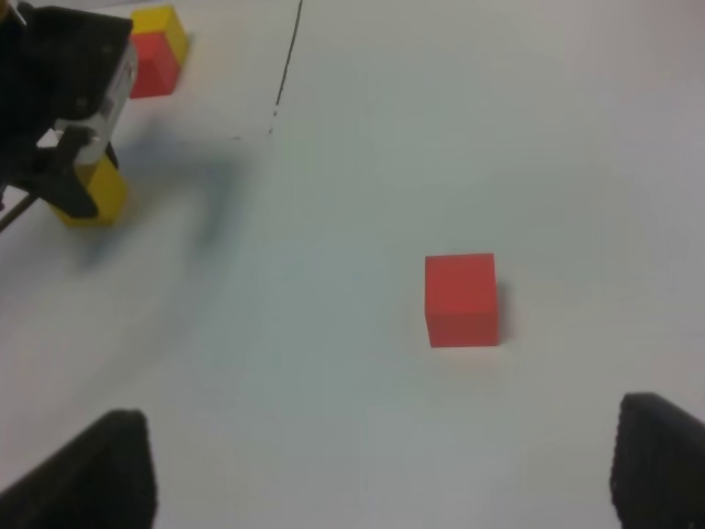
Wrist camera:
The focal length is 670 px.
From the image, the width of the red cube is estimated at 0.040m.
In the real scene, the building block template at x=154, y=50 and the red cube at x=462, y=299 are separated by 0.356m, point to point.
